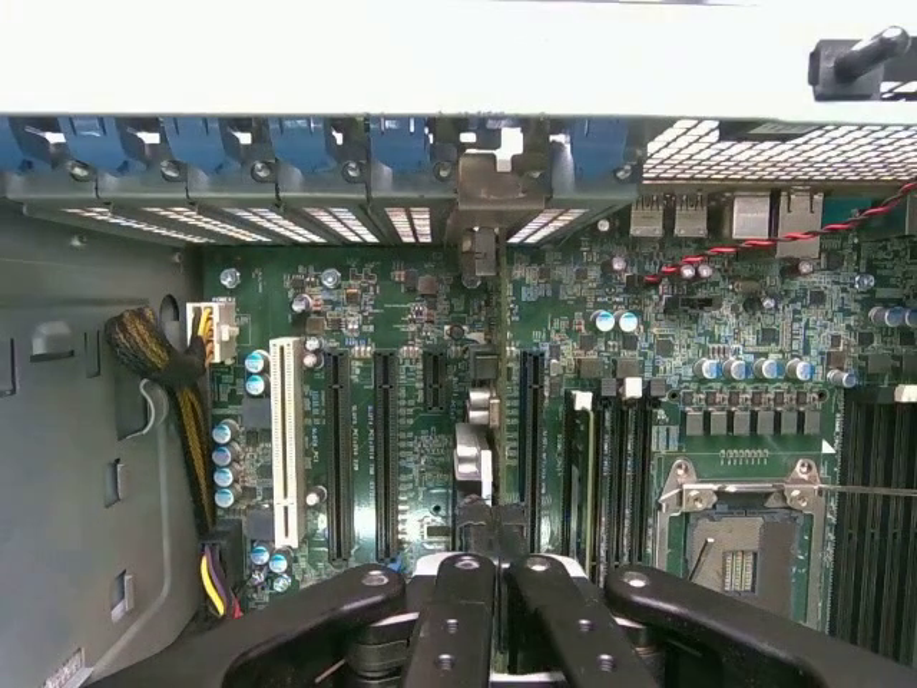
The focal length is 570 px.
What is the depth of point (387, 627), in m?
0.095
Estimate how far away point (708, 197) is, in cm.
22.0
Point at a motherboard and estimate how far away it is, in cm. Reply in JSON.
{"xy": [664, 423], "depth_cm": 24.4}
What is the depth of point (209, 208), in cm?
14.1
